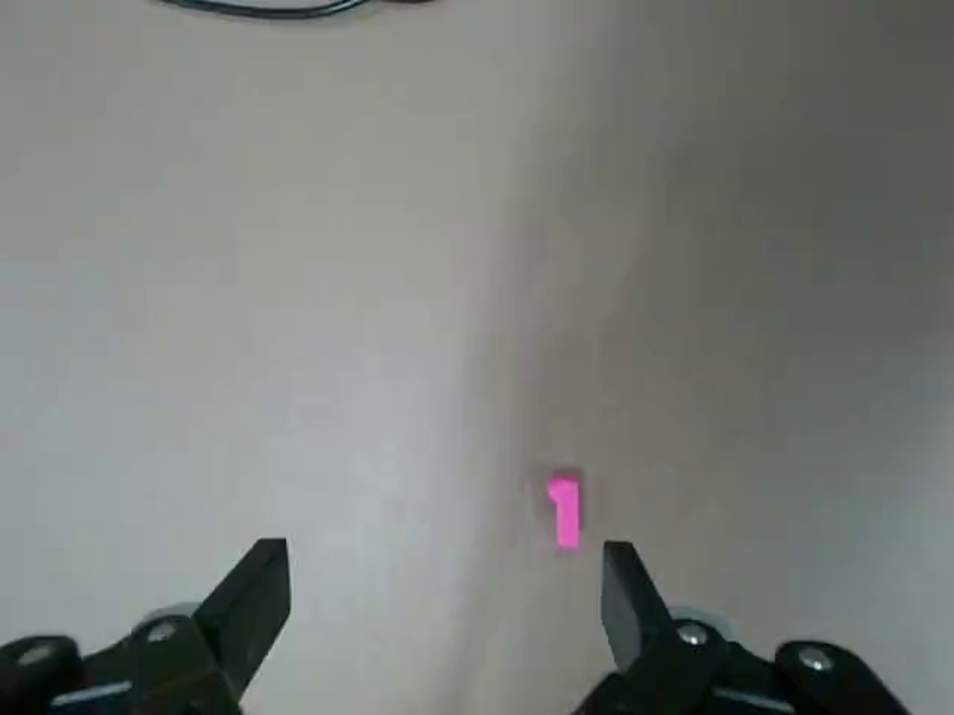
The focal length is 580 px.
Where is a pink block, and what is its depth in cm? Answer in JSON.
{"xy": [564, 483], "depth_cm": 31.2}
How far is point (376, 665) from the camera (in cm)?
34.1
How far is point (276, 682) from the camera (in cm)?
34.9
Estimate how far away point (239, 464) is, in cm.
33.6
